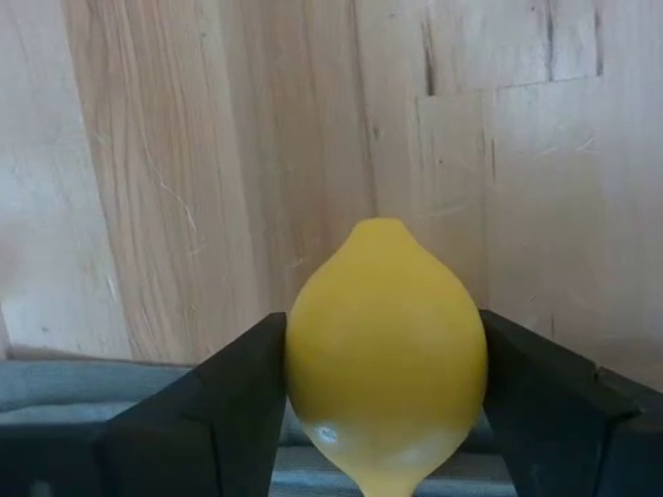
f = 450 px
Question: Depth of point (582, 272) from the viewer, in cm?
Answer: That's 10.7 centimetres.

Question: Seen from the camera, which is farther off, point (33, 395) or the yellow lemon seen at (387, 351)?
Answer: Point (33, 395) is the more distant one.

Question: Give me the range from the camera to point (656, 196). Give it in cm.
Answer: 10.1 centimetres, roughly.

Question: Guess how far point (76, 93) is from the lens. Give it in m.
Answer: About 0.123 metres.

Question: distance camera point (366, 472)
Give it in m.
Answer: Depth: 0.087 metres.

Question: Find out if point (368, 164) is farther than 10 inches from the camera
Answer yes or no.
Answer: No

